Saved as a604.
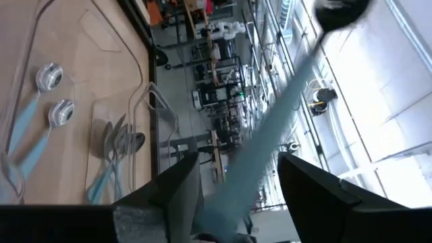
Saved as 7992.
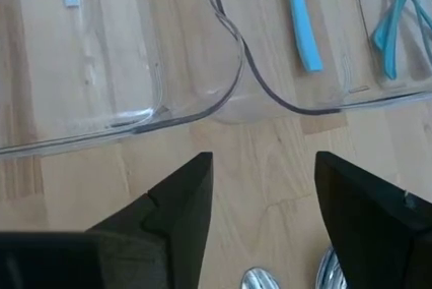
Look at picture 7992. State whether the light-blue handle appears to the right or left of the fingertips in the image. right
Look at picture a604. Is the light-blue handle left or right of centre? left
